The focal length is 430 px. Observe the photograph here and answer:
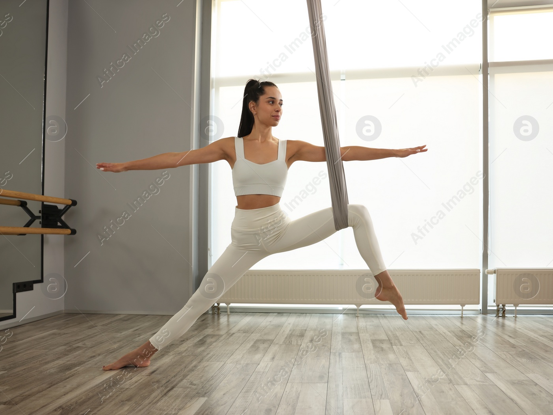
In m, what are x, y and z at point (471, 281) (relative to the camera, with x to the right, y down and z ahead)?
(1.83, 0.70, 4.01)

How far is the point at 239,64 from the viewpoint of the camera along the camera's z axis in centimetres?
449

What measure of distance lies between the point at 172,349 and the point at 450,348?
71.9 inches

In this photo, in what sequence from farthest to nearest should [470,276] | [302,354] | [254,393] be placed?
[470,276] > [302,354] > [254,393]

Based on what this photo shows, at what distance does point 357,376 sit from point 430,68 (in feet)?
10.5

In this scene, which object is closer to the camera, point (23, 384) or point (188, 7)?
point (23, 384)

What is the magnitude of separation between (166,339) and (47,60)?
10.9 ft

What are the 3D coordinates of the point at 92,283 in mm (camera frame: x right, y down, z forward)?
(-1851, 769, 4425)

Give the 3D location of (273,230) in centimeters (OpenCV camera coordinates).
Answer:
(-1, 12, 222)

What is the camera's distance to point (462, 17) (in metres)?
4.26

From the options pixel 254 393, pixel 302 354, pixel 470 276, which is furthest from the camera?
pixel 470 276

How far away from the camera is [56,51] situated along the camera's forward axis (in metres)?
4.42

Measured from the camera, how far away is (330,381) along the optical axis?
85.1 inches

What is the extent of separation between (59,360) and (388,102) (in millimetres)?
3497

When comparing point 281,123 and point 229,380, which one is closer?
point 229,380

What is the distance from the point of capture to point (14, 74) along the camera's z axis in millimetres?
3803

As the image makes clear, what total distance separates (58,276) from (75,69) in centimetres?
212

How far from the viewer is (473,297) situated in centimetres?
401

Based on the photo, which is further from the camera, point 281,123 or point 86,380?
point 281,123

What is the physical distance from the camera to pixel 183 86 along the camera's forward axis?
4392 mm

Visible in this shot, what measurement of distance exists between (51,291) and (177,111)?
2.15m

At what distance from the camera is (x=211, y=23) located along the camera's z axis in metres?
4.52

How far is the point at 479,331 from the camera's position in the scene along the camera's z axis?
11.1ft
